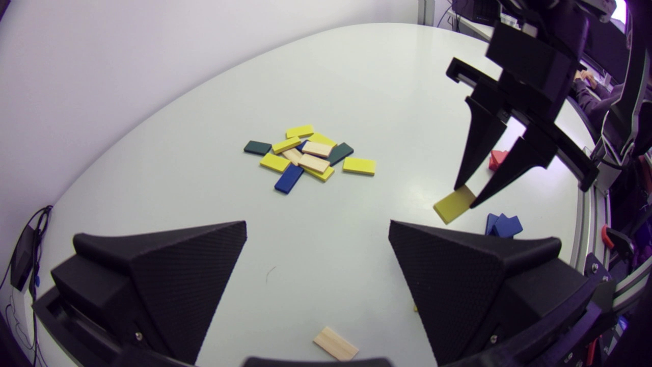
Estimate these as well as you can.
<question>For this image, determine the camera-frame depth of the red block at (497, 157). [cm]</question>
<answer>The camera is 25.4 centimeters from the red block at (497, 157).</answer>
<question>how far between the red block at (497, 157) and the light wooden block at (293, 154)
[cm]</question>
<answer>Somewhere around 29.9 centimeters.</answer>
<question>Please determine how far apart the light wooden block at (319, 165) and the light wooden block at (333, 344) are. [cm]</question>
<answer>Approximately 21.4 centimeters.</answer>
